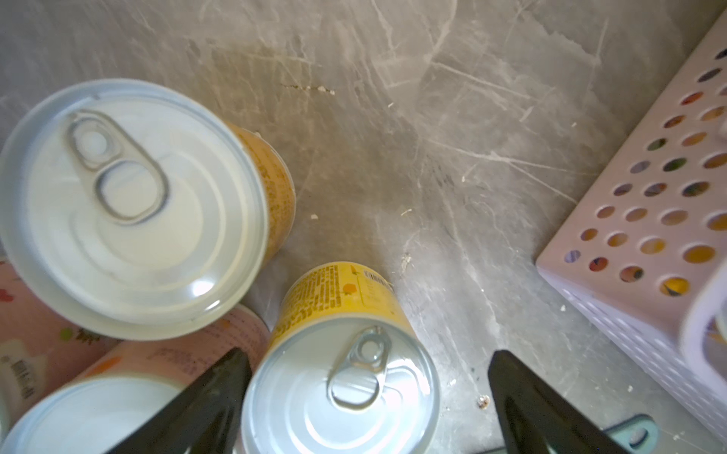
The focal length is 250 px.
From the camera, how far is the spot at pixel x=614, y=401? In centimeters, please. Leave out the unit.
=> 19.2
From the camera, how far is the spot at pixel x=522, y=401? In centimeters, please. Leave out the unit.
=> 7.6
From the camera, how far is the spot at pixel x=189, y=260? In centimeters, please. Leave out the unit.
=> 8.3
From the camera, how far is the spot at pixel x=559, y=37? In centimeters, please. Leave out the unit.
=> 15.0
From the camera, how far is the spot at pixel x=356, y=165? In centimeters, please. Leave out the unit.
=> 14.4
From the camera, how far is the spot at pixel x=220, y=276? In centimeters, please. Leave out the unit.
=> 8.4
